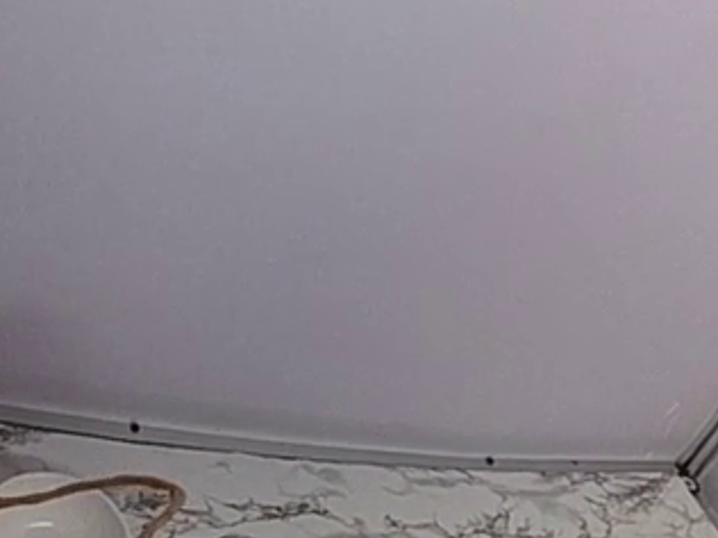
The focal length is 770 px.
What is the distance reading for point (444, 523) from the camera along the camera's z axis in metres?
0.75

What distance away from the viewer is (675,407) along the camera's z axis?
94.0 cm

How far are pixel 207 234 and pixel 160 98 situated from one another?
127 mm

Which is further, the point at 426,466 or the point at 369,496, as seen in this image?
the point at 426,466

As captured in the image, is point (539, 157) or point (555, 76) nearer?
point (555, 76)

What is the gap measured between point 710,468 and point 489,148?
661mm

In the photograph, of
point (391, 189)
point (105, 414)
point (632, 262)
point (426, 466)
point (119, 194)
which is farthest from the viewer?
point (426, 466)

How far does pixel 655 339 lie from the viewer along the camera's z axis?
0.85 metres

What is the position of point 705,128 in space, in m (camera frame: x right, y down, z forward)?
(0.337, -0.138, 0.688)

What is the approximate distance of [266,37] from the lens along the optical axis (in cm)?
55.2

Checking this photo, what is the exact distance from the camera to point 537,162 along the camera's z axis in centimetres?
66.9

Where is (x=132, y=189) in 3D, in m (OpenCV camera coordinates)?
(-0.182, -0.061, 0.599)

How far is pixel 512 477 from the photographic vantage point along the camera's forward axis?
2.792 feet

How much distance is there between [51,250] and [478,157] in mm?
373

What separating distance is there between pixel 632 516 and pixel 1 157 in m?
0.78

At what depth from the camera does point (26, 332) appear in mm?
650

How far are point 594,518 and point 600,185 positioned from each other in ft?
1.31

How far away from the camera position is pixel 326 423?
2.614ft

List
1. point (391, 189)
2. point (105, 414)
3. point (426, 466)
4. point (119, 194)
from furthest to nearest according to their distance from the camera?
point (426, 466) → point (105, 414) → point (391, 189) → point (119, 194)

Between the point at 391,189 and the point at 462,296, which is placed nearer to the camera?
the point at 391,189

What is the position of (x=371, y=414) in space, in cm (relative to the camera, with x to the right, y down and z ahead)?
(1.1, 15.3, 80.4)

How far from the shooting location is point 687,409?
0.95 metres

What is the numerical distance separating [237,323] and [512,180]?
280 mm
